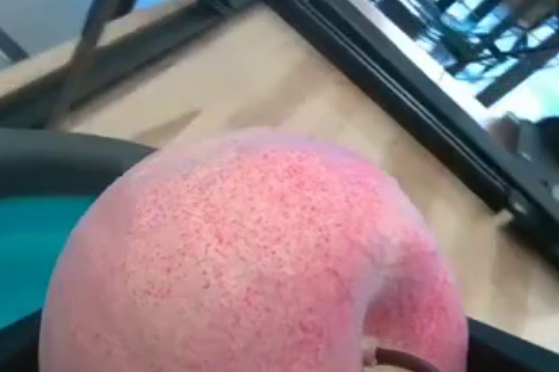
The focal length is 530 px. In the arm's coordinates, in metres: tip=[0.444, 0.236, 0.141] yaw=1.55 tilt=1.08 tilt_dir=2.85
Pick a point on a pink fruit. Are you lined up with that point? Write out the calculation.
Pink fruit: at (241, 333)
Where the gripper would land if lowered vertically: (253, 333)
Offset right in the image ≈ -0.021 m
Offset up in the image ≈ -0.019 m
Image right, in the arm's axes = (cos(yaw), sin(yaw)) = (cos(1.55), sin(1.55)) = (0.021, 1.000)
Image up, in the arm's axes = (-sin(yaw), cos(yaw)) = (-1.000, 0.021)
Move = offset right × image right + offset up × image up = -0.021 × (0.021, 1.000) + (-0.019) × (-1.000, 0.021) = (0.019, -0.021) m
Goal = tip + move = (0.444, 0.236) + (0.019, -0.021) = (0.463, 0.215) m
Distance to move = √(0.019² + (-0.021)²) = 0.028 m
Lined up (within 0.02 m)? 0.028 ≥ 0.02, so no
